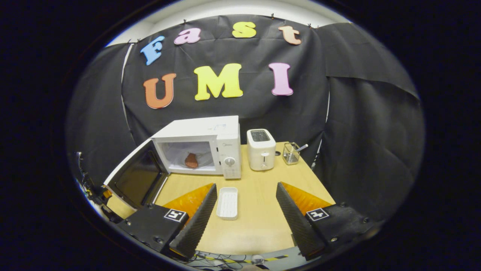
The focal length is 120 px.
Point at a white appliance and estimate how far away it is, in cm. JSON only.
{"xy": [261, 142], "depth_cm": 54.5}
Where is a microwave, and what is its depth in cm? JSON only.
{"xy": [194, 146], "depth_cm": 68.1}
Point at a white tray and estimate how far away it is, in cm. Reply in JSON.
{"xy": [227, 192], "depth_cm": 43.8}
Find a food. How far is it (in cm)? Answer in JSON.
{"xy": [191, 161], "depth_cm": 56.3}
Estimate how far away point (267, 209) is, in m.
0.362
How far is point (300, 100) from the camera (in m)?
0.811
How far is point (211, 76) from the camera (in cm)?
76.1
